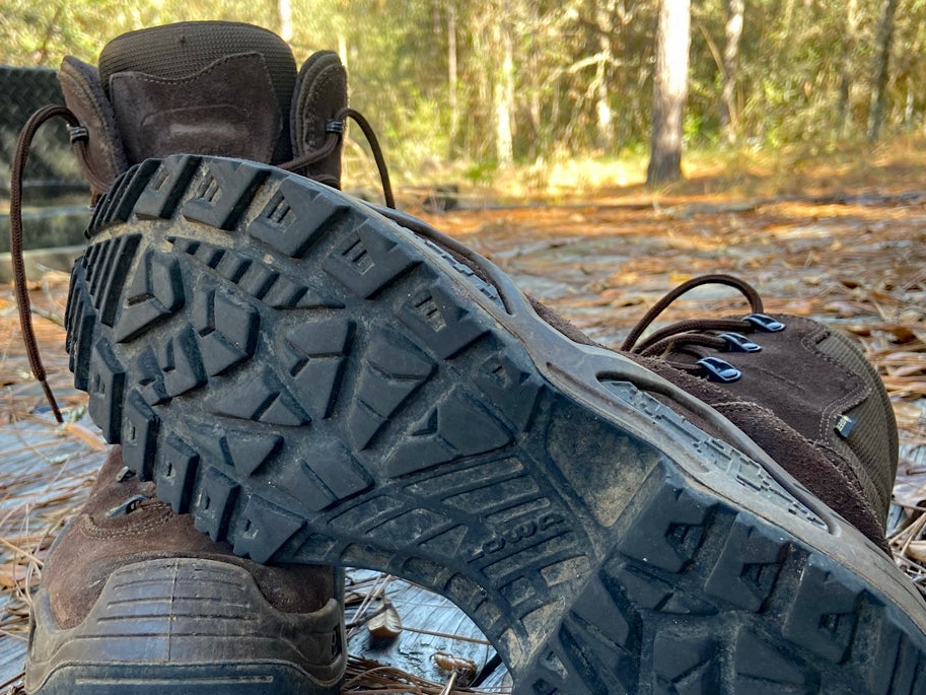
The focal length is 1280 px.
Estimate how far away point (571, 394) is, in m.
0.384
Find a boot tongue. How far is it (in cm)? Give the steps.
Position in the image: (201, 90)
Edge pixels: (101, 80), (291, 97)
Size in pixels = sqrt((291 - 101)^2 + (97 - 80)^2) = 191 px
True size: about 7.6 cm
Depth = focal length * true size / size in pixels = 1280 * 7.6 / 191 = 50.9 cm
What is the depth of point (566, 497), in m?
0.388
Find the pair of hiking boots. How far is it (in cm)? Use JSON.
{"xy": [467, 476], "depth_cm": 39.3}
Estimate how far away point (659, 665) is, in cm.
37.8
